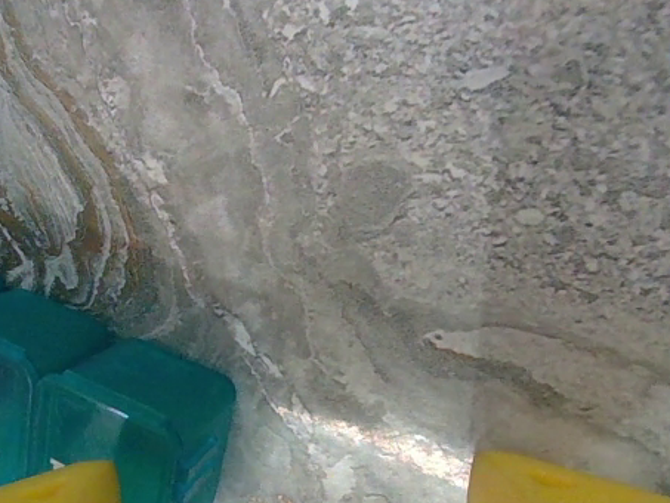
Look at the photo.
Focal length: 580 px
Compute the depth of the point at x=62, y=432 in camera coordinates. 3.6 in.
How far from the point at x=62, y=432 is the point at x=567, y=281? 3.2 in.
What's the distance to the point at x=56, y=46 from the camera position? 4.1 in.
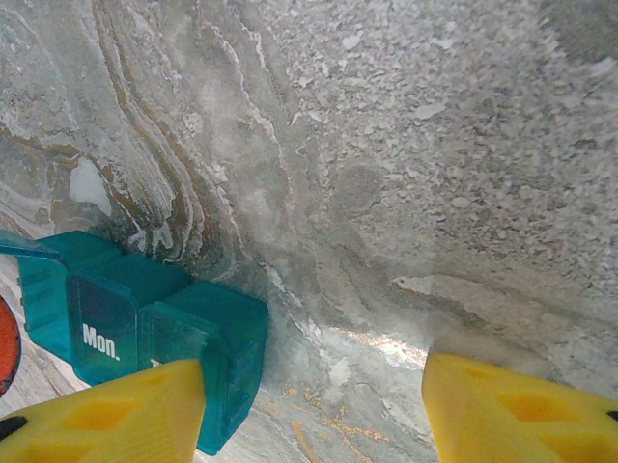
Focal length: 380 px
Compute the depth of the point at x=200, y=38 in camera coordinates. 3.8 in.
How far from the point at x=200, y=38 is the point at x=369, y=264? 2.9 in.
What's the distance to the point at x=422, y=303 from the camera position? 3.5 in.
